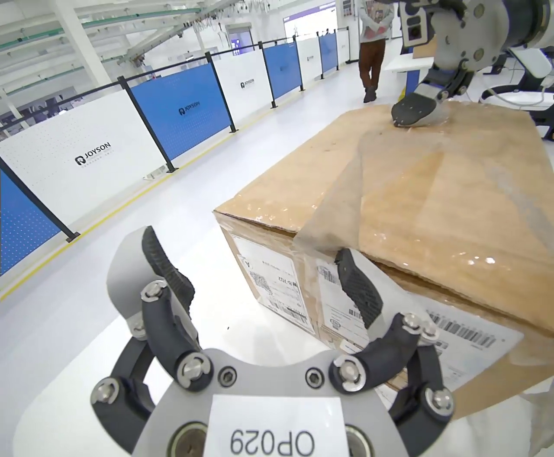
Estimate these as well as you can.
Which one is closer up, the spot at 425,79 or the spot at 123,175?
the spot at 425,79
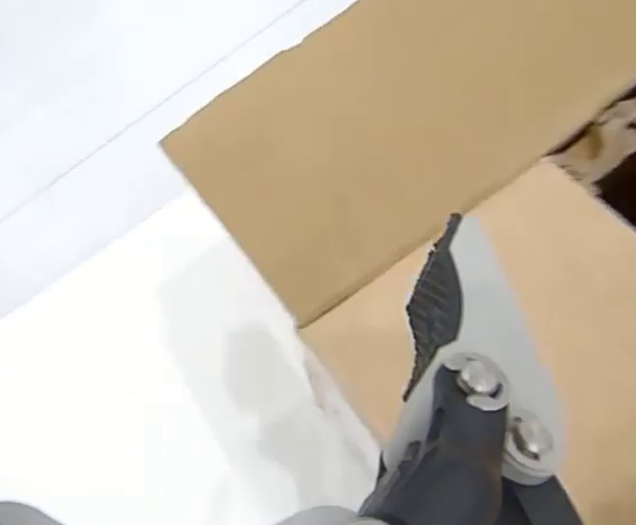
Which one is closer up, the spot at 48,94 or the spot at 331,110?
the spot at 331,110
